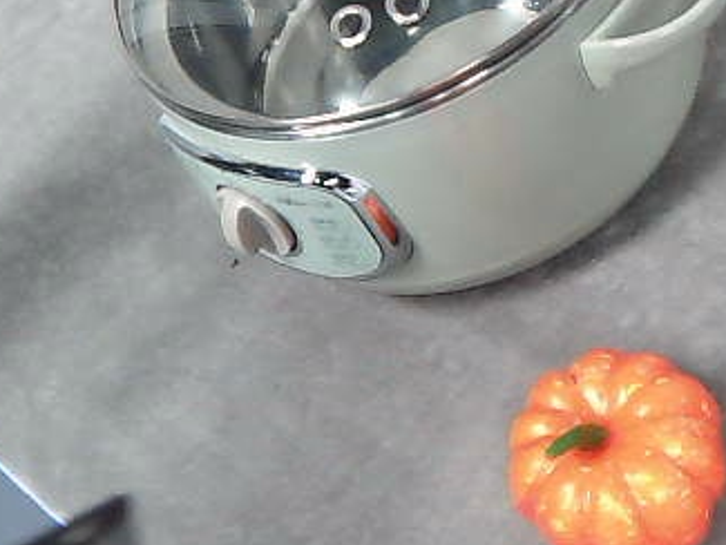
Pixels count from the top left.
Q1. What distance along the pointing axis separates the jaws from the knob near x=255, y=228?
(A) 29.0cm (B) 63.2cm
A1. A

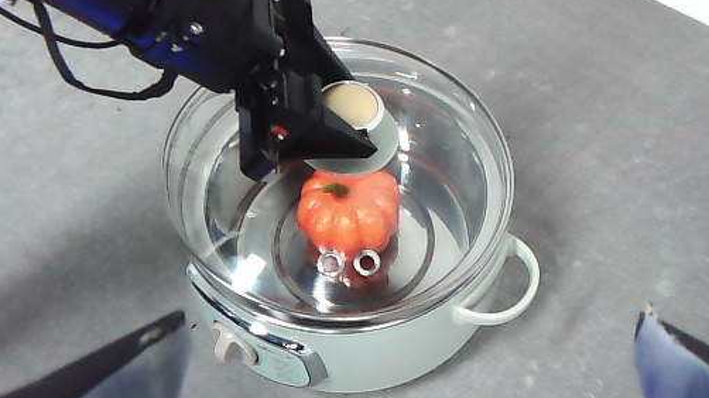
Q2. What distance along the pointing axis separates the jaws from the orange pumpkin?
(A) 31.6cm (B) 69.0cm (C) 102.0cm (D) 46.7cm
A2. A

